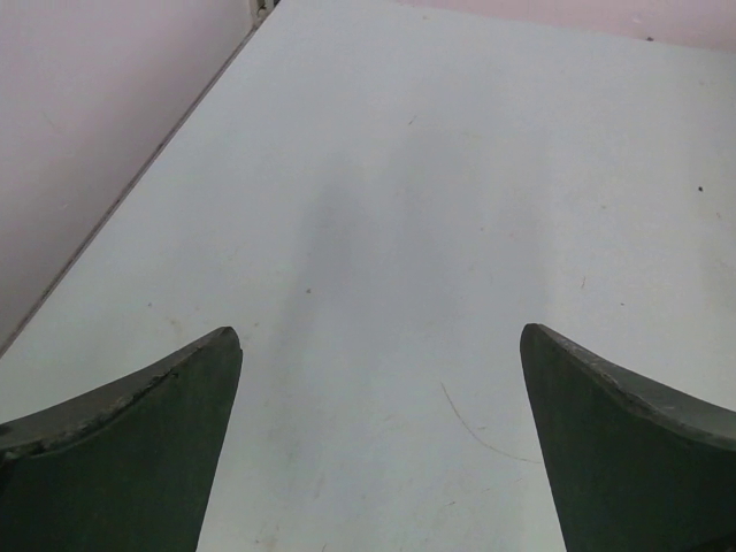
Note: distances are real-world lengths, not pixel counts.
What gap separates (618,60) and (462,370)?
33.5 centimetres

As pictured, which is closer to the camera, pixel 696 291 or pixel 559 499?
pixel 559 499

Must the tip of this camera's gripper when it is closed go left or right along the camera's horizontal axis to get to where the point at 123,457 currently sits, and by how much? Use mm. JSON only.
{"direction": "left", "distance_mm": 44}

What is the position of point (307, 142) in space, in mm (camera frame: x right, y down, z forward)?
(-44, -99, 367)

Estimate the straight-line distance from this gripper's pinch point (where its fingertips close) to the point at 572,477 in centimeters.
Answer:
6.6

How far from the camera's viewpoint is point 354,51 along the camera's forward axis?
1.433 ft

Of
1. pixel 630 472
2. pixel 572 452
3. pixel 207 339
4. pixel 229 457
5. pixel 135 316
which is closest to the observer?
pixel 630 472

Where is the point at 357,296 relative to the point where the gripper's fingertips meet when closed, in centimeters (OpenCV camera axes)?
(-0.8, -0.6, 13.8)

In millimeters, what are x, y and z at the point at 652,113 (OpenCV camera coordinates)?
(225, -128, 381)

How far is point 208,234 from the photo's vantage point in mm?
317

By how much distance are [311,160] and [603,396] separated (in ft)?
0.973

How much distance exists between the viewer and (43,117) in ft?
0.974

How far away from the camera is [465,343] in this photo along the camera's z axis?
26.8 centimetres

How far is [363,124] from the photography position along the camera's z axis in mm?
378

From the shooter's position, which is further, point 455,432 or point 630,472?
point 455,432

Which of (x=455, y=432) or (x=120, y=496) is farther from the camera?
(x=455, y=432)

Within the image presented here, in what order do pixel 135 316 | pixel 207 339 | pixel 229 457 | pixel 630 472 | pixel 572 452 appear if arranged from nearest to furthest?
pixel 630 472 → pixel 572 452 → pixel 207 339 → pixel 229 457 → pixel 135 316

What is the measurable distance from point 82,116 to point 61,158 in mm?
31

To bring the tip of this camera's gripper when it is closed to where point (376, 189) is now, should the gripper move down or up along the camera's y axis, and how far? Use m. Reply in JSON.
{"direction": "up", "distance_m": 0.077}

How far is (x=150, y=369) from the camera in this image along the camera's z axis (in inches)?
4.21

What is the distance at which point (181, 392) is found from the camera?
0.358 feet

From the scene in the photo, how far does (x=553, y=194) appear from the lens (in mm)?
331

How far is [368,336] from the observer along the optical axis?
0.893 ft

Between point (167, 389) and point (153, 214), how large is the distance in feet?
0.835

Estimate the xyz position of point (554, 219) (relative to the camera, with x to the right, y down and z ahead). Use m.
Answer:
(0.122, -0.037, 0.319)

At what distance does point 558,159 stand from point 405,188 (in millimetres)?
115

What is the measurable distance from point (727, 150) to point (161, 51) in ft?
1.414
